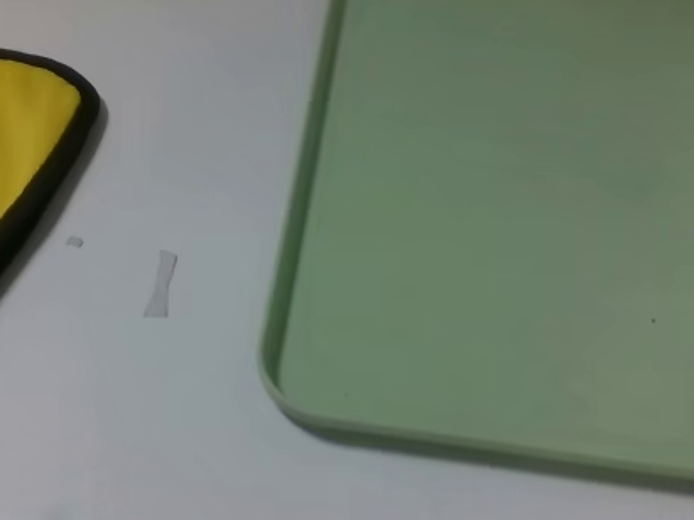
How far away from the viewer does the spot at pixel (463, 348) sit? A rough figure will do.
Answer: The depth is 46 cm.
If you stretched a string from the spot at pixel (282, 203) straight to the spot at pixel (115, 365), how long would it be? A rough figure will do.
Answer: Around 12 cm.
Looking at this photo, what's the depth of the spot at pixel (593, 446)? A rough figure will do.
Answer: Roughly 43 cm from the viewpoint.
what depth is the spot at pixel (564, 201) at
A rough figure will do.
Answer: It's roughly 52 cm from the lens.
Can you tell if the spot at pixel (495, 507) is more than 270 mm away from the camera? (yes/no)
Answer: yes
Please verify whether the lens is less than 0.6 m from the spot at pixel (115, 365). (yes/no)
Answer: yes
